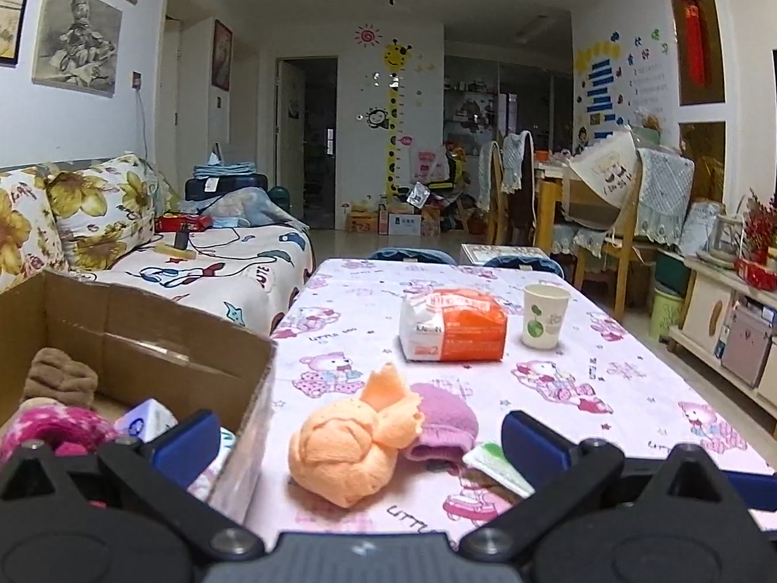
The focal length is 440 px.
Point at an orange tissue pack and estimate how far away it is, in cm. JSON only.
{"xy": [447, 322], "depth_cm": 49.0}
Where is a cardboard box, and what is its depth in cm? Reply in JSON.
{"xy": [147, 346], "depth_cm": 28.2}
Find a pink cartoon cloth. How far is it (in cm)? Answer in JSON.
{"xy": [70, 431], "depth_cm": 15.9}
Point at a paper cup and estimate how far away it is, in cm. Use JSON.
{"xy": [544, 301], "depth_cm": 52.0}
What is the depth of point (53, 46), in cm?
103.1
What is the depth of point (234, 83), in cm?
349.6
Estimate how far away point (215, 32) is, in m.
2.47
